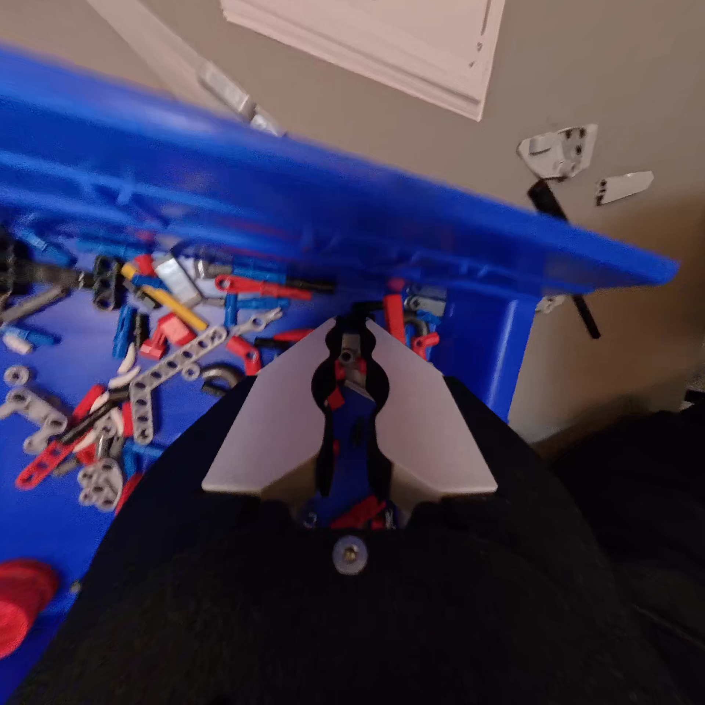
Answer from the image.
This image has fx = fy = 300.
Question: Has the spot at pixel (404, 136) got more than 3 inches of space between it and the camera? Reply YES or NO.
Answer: YES

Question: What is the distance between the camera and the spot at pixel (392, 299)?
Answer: About 6.1 inches

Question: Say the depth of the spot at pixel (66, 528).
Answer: About 5.6 inches

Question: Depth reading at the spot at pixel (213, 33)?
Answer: About 4.8 inches

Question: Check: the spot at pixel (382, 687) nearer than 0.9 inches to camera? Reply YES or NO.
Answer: NO

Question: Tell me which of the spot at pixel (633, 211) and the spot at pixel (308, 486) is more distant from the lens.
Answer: The spot at pixel (633, 211)

